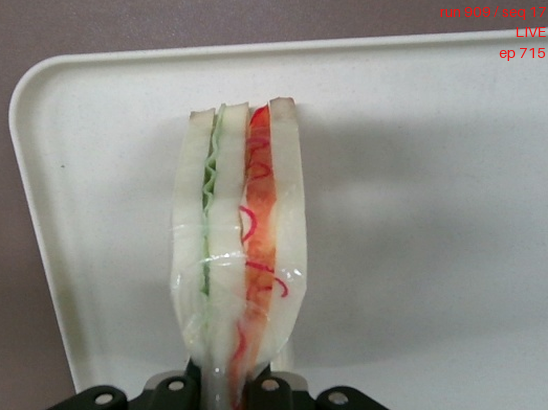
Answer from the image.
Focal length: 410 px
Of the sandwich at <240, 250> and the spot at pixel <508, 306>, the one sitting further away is the spot at pixel <508, 306>.
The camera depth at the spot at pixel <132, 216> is 9 inches.
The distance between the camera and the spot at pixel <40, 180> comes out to 8 inches.
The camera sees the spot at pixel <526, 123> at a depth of 8 inches.
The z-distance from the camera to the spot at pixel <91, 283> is 9 inches.
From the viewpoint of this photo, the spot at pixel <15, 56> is 8 inches away.
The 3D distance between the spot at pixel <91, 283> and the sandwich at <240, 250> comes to 5 inches.
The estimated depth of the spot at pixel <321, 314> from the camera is 9 inches.
